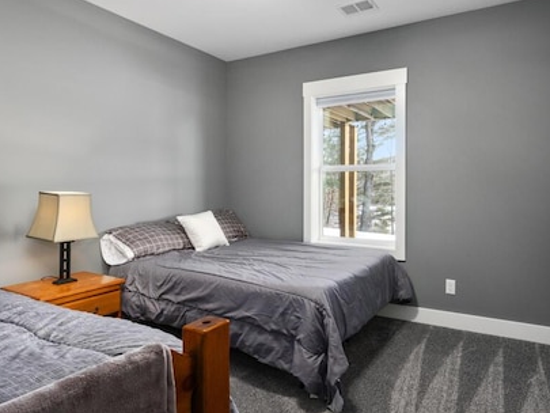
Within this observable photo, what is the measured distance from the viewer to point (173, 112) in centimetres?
376

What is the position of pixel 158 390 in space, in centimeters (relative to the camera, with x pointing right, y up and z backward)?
(-25, -41, -89)

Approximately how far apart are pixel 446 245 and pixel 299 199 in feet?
4.93

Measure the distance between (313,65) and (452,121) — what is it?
4.93ft

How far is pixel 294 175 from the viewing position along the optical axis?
3813 mm

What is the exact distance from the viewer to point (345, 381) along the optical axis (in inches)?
86.6

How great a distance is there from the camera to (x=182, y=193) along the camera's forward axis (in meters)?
3.89

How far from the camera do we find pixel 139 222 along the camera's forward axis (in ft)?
11.6

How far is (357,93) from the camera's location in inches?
133

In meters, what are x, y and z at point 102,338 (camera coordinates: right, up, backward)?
(-0.52, -0.41, -1.28)

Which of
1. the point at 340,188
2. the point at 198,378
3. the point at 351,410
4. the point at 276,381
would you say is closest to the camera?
the point at 198,378

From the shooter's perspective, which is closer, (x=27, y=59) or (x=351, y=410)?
(x=351, y=410)

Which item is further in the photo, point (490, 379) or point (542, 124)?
point (542, 124)

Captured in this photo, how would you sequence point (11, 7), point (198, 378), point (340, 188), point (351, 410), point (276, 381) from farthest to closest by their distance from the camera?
point (340, 188), point (11, 7), point (276, 381), point (351, 410), point (198, 378)

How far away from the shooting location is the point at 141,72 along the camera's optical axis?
11.4ft

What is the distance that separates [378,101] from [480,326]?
214cm

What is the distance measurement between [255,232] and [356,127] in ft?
5.16

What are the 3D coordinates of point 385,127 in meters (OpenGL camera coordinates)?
(1.04, 0.74, -3.32)

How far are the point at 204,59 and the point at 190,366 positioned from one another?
3.66 metres

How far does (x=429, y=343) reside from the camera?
2.63m

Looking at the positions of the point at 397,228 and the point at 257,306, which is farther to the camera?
the point at 397,228

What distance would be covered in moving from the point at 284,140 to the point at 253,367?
87.9 inches

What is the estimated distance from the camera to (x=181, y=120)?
384cm
